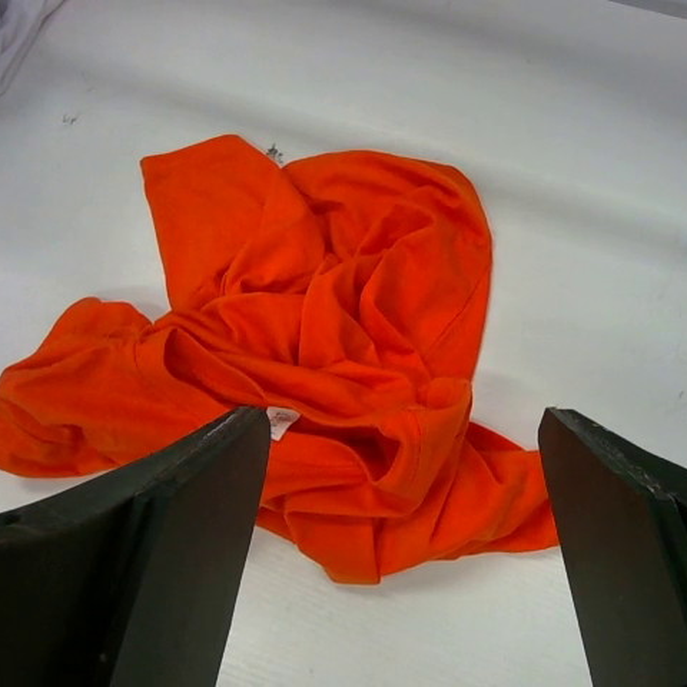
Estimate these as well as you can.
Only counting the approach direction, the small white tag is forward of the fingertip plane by 12.3 centimeters.
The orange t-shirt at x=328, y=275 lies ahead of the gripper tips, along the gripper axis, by 20.2 centimeters.
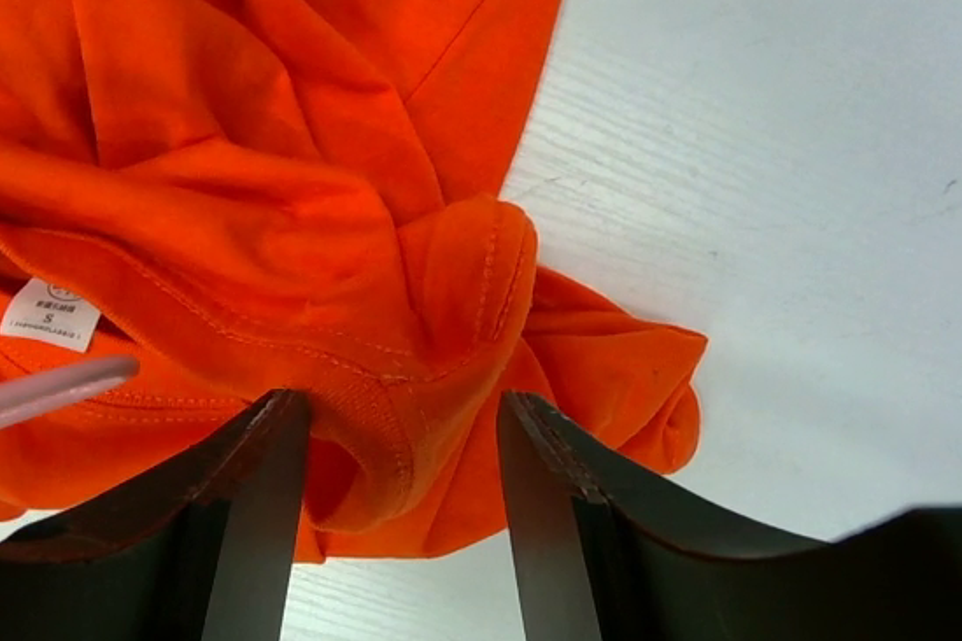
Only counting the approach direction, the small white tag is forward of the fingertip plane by 3.9 centimeters.
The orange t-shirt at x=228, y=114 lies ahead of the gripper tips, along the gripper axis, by 8.0 centimeters.
